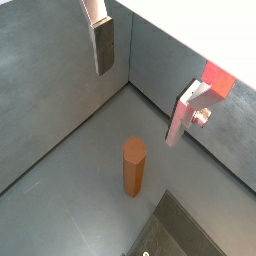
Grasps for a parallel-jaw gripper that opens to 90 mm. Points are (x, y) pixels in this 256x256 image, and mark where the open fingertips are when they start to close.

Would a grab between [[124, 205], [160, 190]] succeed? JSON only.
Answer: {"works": false, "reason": "misses"}

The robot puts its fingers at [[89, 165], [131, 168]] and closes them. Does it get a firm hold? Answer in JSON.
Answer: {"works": false, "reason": "finger_hits_object"}

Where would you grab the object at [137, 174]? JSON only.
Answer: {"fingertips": [[116, 161], [151, 166]]}

